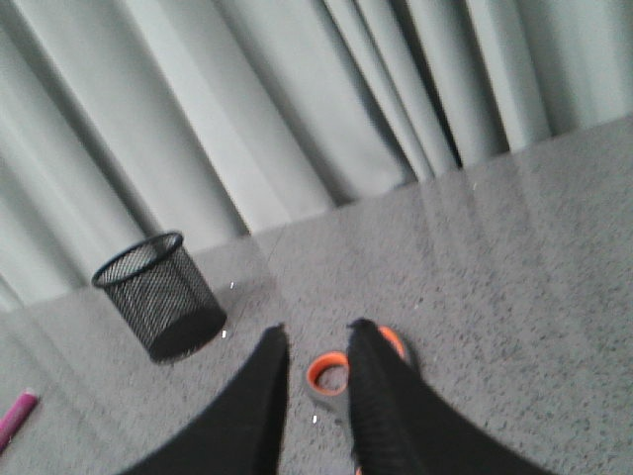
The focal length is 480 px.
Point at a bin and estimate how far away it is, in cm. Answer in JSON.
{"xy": [158, 296], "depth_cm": 44.2}
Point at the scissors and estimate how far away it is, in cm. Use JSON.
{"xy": [327, 401], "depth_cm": 30.8}
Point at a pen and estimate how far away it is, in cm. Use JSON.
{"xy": [15, 415], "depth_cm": 46.1}
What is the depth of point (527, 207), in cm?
43.7
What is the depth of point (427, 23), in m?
0.55
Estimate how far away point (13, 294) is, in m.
0.80
